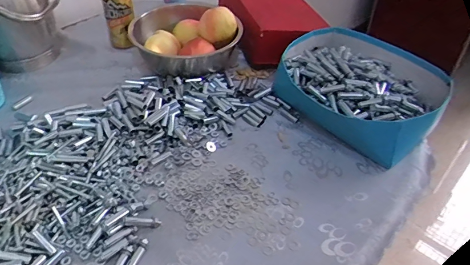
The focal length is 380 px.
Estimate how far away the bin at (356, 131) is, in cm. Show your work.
Opposite edges: (290, 43), (430, 131)
Real size ≈ 31.9 cm
Size in pixels = √((430 − 290)² + (131 − 43)²) = 165 px
Distance = focal length × real size / size in pixels = 380 × 31.9 / 165 = 73.5 cm
